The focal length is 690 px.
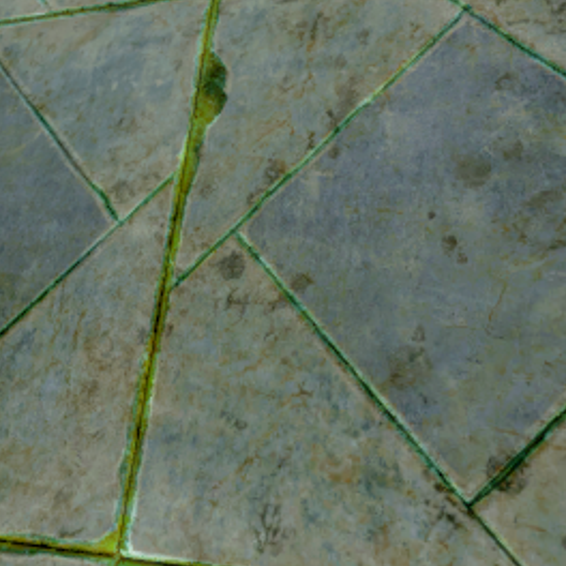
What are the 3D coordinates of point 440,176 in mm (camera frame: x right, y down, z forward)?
(295, -206, 1293)

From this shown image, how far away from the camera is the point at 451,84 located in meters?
1.33

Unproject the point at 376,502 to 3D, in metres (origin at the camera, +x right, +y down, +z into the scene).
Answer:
(0.15, 0.34, 1.20)

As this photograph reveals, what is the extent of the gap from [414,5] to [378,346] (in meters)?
0.72

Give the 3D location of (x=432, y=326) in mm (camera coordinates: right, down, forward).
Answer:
(255, 65, 1237)

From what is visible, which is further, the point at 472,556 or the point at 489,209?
the point at 489,209

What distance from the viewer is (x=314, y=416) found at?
126 centimetres

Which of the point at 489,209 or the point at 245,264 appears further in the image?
the point at 245,264

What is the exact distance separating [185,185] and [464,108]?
1.93 ft

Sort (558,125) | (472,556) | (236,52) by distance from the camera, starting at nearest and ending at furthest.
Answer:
1. (472,556)
2. (558,125)
3. (236,52)

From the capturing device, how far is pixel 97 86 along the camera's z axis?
1.57m

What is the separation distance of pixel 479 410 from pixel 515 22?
74 cm

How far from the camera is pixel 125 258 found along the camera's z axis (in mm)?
1437

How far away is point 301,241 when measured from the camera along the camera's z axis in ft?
4.39

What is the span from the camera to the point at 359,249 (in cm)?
130

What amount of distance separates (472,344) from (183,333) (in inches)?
21.0

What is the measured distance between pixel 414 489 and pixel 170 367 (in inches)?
19.0

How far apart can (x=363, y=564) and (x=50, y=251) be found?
0.86m

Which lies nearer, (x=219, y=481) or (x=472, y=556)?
(x=472, y=556)

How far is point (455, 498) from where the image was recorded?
3.84ft

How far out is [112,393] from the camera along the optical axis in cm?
137

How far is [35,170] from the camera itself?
1562 mm

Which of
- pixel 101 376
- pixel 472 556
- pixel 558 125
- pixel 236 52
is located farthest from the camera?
pixel 236 52
